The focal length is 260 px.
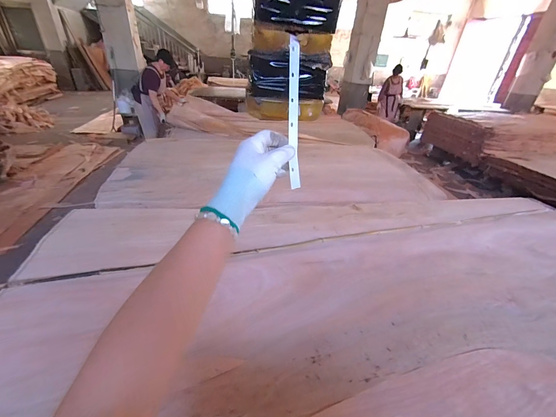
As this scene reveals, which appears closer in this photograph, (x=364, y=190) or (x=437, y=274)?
(x=437, y=274)

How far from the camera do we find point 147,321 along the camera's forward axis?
0.22 m

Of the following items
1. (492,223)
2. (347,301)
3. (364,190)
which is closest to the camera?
(347,301)

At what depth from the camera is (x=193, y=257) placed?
263mm

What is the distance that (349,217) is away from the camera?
1.24 meters

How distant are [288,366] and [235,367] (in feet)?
0.44

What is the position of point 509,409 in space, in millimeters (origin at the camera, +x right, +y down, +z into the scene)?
(540, 469, 606)

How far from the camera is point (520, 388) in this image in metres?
0.64

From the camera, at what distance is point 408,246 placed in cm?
108.9

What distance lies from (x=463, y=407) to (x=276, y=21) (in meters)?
0.88

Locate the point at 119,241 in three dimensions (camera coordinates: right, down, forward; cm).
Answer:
(-62.6, 13.0, 102.7)

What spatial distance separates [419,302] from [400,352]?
0.21 meters

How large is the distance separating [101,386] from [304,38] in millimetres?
426

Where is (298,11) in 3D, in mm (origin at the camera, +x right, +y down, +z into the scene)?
(26, -250, 330)

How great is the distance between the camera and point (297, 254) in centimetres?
98.6

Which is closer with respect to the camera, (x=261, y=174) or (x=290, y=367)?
(x=261, y=174)

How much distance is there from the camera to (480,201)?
57.94 inches

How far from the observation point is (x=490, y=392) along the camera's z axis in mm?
635

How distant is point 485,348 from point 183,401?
801 mm

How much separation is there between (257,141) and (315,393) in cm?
59.3

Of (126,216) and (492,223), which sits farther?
(492,223)

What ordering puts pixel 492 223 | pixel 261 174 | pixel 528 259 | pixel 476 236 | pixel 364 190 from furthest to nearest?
pixel 364 190 > pixel 492 223 > pixel 476 236 > pixel 528 259 > pixel 261 174

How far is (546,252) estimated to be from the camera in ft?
3.69
